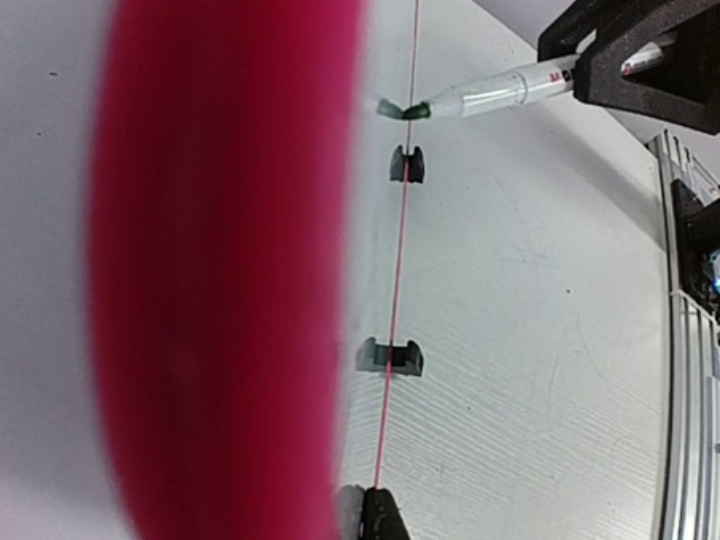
Operator: How far does pixel (719, 302) sit from the marker at (493, 99)?
Robot: Around 62.7 cm
Operator: how much behind the marker at (493, 99) is pixel (42, 494)
Robot: Around 9.2 cm
Operator: In terms of distance to the camera, which is greater: pixel (719, 302) or pixel (712, 499)?
Robot: Pixel (719, 302)
